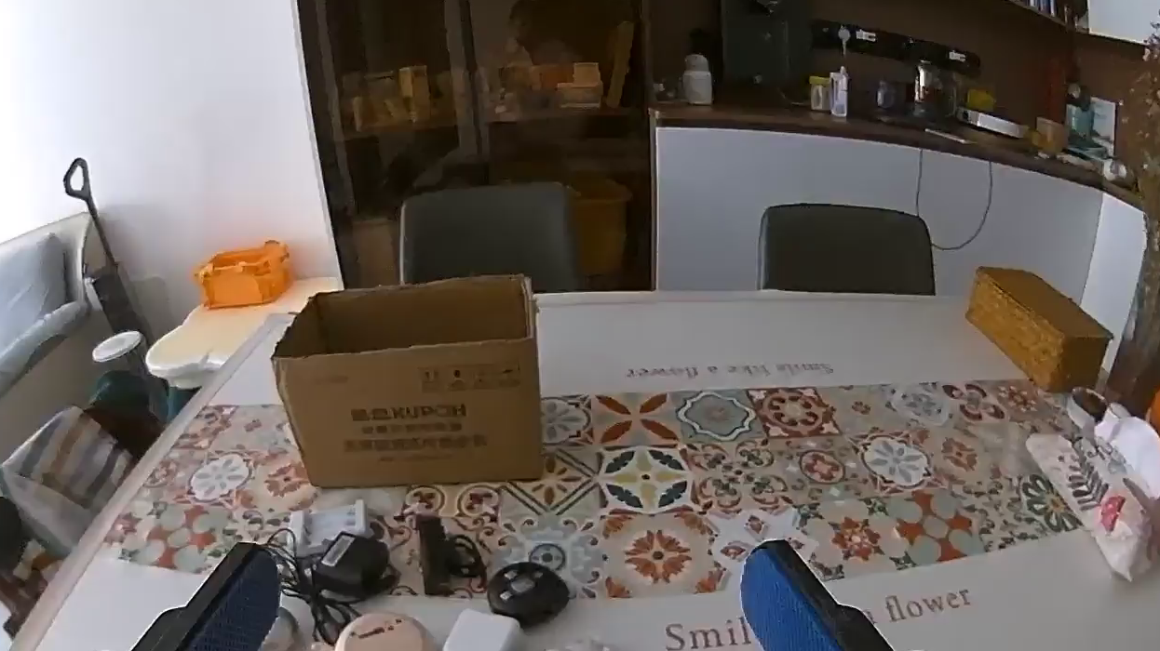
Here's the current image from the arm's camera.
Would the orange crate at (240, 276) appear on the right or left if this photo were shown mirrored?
Right
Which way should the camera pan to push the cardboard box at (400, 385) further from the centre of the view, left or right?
Right
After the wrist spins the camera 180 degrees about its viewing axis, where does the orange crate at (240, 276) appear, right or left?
Right
